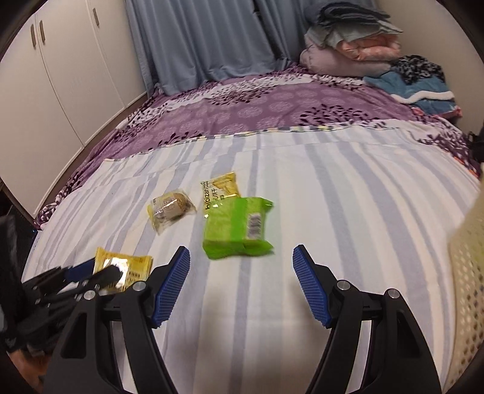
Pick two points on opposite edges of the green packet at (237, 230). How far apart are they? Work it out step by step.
Real span ≈ 6.6 cm
Edges: (237, 195), (237, 256)
Span in pixels = 256 − 195 = 61 px
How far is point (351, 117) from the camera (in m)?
0.502
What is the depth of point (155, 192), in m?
0.309
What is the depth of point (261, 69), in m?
1.034
